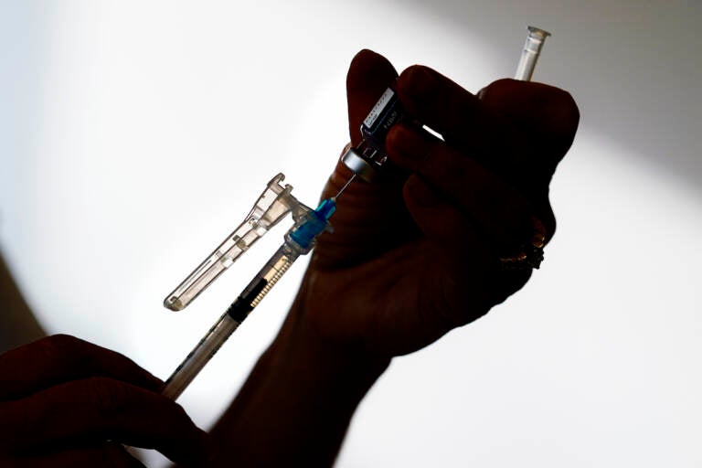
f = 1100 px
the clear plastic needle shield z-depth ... 0.374 meters
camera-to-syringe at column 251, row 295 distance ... 0.393 meters
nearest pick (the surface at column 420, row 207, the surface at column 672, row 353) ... The surface at column 420, row 207
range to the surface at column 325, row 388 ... 0.421 meters
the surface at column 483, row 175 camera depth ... 0.346 meters
